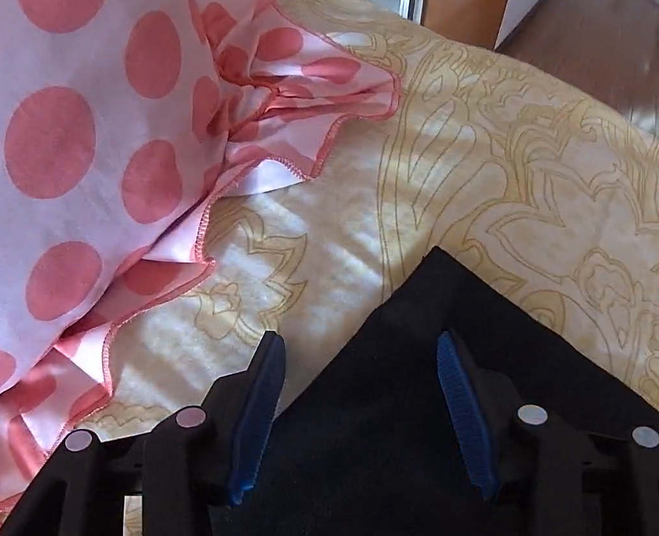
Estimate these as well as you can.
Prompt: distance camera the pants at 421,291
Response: 143 millimetres

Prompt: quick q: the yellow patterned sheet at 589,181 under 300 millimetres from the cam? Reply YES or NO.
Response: YES

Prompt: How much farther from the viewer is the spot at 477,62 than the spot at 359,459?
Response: 81 millimetres

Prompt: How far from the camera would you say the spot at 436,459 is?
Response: 117 millimetres

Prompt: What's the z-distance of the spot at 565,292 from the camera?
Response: 140 millimetres

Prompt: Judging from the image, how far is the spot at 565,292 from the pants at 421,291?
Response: 61 millimetres

